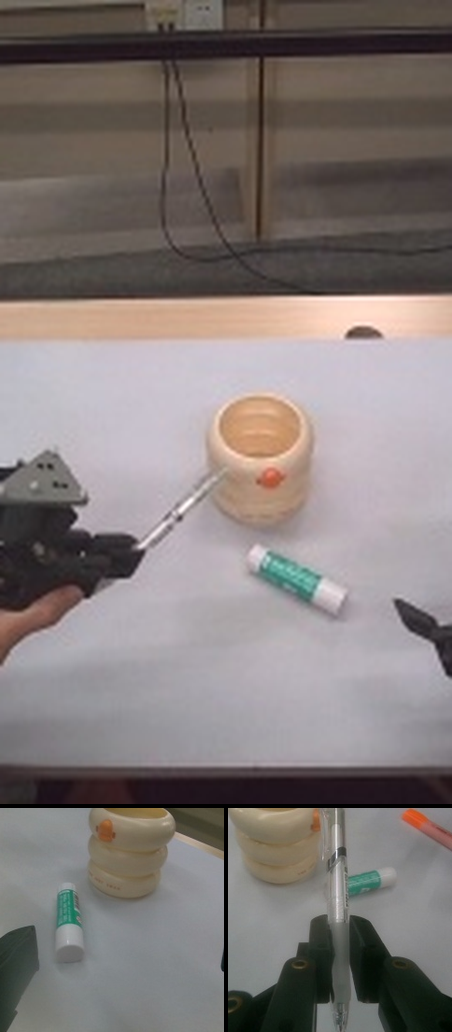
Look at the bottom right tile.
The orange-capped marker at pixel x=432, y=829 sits 36.4 cm from the camera.
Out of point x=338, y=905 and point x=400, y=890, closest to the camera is point x=338, y=905.
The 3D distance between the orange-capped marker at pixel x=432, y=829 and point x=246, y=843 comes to 31.1 cm.
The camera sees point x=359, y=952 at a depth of 7.9 cm.
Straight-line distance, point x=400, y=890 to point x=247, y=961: 22.1 cm.
